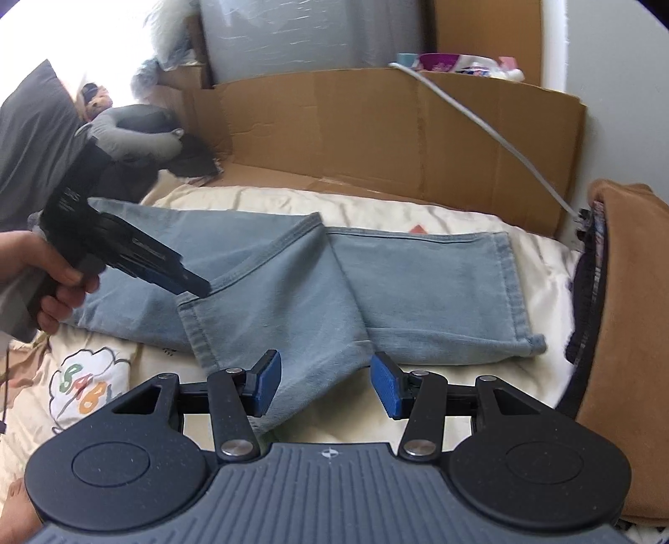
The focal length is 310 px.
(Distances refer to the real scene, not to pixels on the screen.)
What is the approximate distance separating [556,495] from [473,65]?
53.4 centimetres

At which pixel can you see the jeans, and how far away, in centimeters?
(293,285), 34.3 centimeters

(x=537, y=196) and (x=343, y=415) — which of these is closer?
(x=343, y=415)

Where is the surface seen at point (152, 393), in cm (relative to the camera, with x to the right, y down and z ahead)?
(-5.6, 3.2, 7.8)

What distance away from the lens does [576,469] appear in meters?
0.04

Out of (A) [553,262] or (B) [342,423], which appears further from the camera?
(A) [553,262]

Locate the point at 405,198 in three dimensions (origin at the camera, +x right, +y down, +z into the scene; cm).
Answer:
(11.4, -15.5, 51.8)

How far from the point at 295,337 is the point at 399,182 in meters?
0.35

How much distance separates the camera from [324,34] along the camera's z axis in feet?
1.43

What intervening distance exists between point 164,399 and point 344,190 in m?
0.53

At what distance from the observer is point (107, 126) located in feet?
1.75

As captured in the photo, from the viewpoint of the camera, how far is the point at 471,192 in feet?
1.44

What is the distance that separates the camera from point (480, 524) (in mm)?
37

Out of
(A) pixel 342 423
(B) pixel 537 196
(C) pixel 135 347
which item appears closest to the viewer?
(A) pixel 342 423

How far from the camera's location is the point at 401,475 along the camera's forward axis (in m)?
0.05

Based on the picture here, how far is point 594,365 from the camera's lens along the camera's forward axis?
0.17 meters

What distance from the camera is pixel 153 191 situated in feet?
1.84

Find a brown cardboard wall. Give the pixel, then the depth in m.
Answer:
[397, 134], 0.453 m

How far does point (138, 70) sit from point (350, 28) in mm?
595
